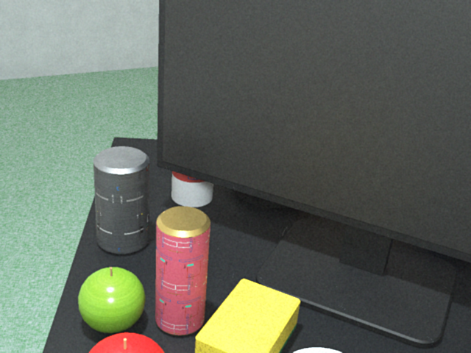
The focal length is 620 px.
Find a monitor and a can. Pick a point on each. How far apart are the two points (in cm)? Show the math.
Monitor: at (333, 142), depth ≈ 69.3 cm
Can: at (121, 199), depth ≈ 72.3 cm
Offset in the image plane ≈ 25.2 cm
Depth offset = 72.3 − 69.3 = 3.0 cm
Total distance = √(offset in the image plane² + depth offset²) = √(25.2² + 3.0²) = 25.4 cm
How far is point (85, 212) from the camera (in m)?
2.11
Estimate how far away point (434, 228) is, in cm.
68.3
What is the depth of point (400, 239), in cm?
70.7
